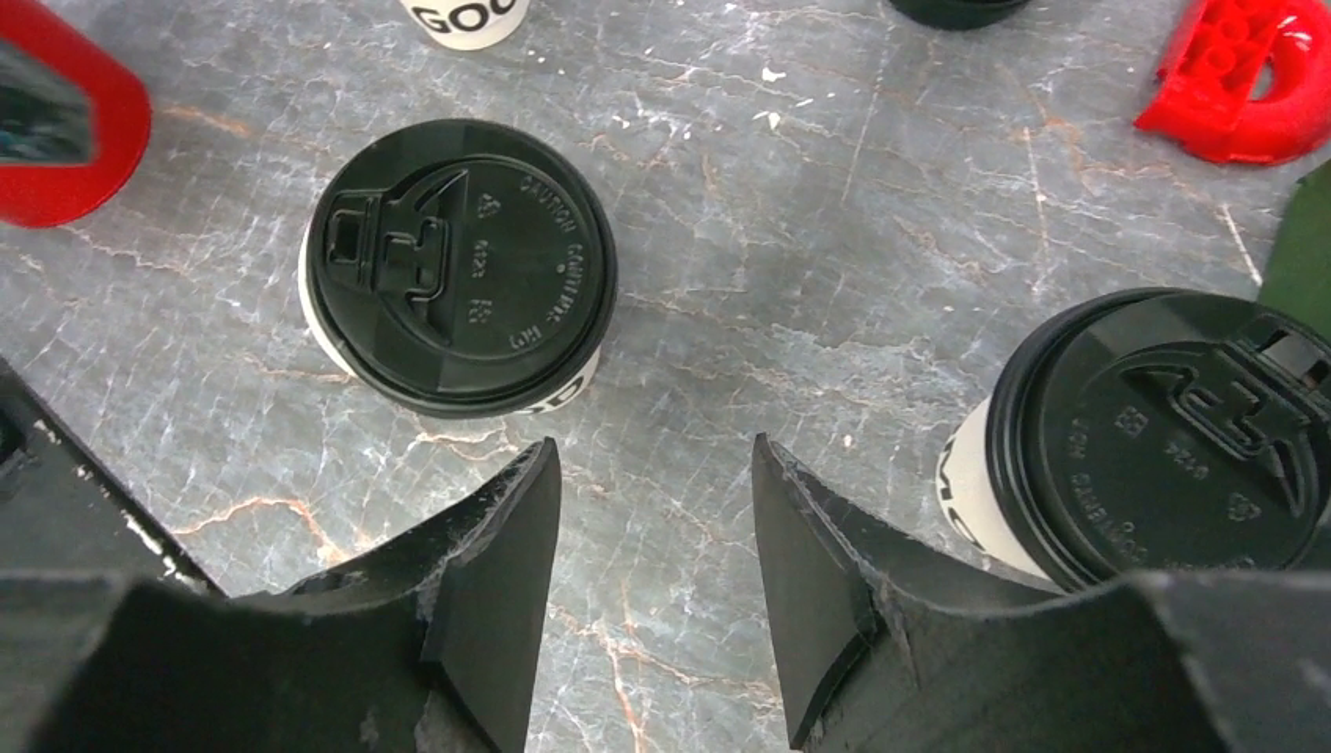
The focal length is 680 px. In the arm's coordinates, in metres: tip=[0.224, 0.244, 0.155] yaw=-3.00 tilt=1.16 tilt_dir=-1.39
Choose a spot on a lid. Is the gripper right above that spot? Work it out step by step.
Lid: at (459, 242)
Spot straight below the gripper: (692, 507)
Offset right in the picture ≈ -0.058 m
Offset up in the picture ≈ 0.065 m
Picture right, in the arm's axes = (cos(yaw), sin(yaw)) = (cos(-3.00), sin(-3.00)) = (-0.990, -0.141)
Picture up, in the arm's axes = (-sin(yaw), cos(yaw)) = (0.141, -0.990)
Move = offset right × picture right + offset up × picture up = -0.058 × (-0.990, -0.141) + 0.065 × (0.141, -0.990) = (0.067, -0.056) m
New position = tip + move = (0.224, 0.244) + (0.067, -0.056) = (0.291, 0.188) m
Distance to move = √(0.067² + (-0.056)²) = 0.087 m
Lined up (within 0.02 m)? 0.087 ≥ 0.02, so no
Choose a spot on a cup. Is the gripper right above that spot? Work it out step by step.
Cup: at (1138, 458)
Spot straight below the gripper: (692, 507)
Offset right in the picture ≈ 0.116 m
Offset up in the picture ≈ 0.001 m
Picture right, in the arm's axes = (cos(yaw), sin(yaw)) = (cos(-3.00), sin(-3.00)) = (-0.990, -0.141)
Picture up, in the arm's axes = (-sin(yaw), cos(yaw)) = (0.141, -0.990)
Move = offset right × picture right + offset up × picture up = 0.116 × (-0.990, -0.141) + 0.001 × (0.141, -0.990) = (-0.115, -0.017) m
New position = tip + move = (0.224, 0.244) + (-0.115, -0.017) = (0.109, 0.227) m
Distance to move = √((-0.115)² + (-0.017)²) = 0.116 m
Lined up (within 0.02 m)? 0.116 ≥ 0.02, so no
